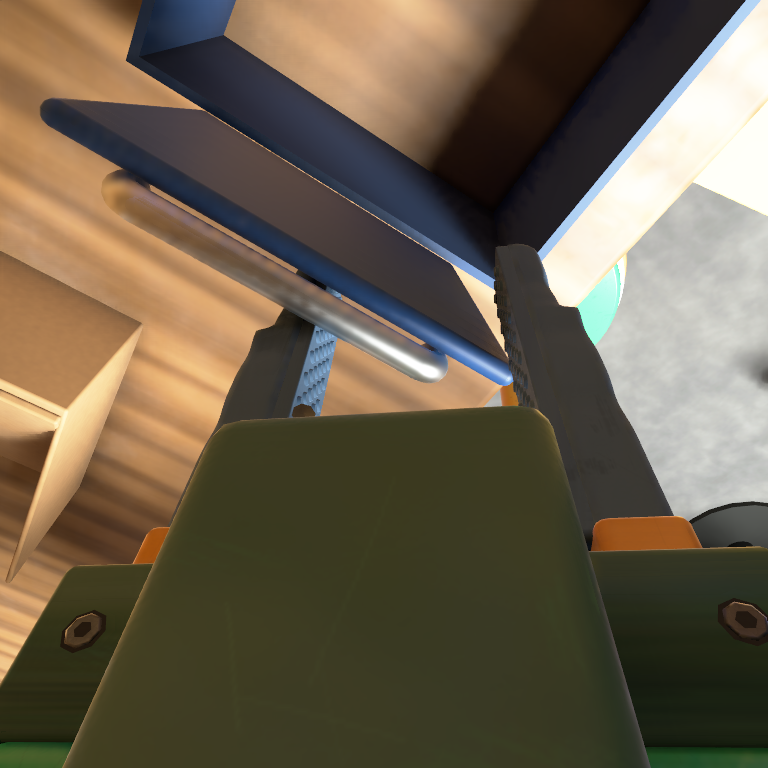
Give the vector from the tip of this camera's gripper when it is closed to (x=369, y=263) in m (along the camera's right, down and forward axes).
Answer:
(-0.013, -0.002, -0.015)

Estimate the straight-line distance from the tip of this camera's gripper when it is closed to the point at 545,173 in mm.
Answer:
158

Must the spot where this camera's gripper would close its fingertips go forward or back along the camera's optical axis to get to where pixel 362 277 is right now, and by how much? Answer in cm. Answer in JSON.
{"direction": "back", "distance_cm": 3.3}

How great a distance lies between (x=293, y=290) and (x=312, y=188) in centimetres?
9.6

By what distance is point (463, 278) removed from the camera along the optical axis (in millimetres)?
361

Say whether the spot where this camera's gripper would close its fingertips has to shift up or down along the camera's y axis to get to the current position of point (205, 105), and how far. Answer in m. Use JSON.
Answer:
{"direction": "up", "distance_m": 0.078}

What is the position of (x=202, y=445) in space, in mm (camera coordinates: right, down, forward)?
(-148, 50, 465)

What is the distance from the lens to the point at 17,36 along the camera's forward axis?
0.30 meters

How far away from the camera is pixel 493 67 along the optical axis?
0.960ft

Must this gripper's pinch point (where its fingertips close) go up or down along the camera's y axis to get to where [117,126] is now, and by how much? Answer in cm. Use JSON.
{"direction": "up", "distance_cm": 2.6}

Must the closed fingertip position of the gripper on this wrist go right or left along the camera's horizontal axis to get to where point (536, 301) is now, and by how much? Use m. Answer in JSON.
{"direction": "right", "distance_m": 0.025}

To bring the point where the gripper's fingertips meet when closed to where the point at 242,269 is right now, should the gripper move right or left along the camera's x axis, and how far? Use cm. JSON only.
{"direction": "left", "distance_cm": 4.0}

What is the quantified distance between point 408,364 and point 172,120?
0.340 feet

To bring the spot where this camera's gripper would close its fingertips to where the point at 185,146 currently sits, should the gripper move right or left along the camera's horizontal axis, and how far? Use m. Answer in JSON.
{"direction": "left", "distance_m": 0.060}

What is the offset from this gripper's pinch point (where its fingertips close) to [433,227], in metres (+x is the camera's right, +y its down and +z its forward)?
(0.013, -0.040, 0.092)

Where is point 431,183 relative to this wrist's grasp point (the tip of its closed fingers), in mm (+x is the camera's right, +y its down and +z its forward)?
(16, -78, 143)

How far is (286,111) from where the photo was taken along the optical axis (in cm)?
26.2

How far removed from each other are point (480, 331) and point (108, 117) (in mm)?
103

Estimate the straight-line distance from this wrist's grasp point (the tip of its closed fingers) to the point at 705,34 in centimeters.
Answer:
14.5

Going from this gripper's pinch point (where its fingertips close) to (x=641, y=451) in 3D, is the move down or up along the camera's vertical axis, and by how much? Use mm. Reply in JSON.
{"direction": "down", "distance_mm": 41}
